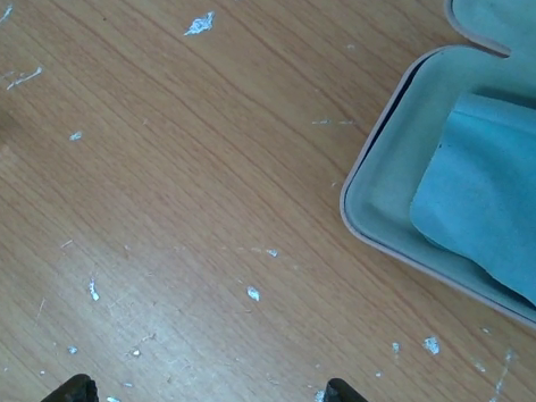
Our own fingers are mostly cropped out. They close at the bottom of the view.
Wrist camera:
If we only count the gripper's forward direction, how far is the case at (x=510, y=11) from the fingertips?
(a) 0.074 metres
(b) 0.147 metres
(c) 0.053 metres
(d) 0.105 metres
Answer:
a
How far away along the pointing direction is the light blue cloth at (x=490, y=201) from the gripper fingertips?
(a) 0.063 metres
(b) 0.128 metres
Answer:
a
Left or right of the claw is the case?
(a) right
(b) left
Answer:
a
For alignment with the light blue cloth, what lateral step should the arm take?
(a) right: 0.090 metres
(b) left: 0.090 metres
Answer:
a
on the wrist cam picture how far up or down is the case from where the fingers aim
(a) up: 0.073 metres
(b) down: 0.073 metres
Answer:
a
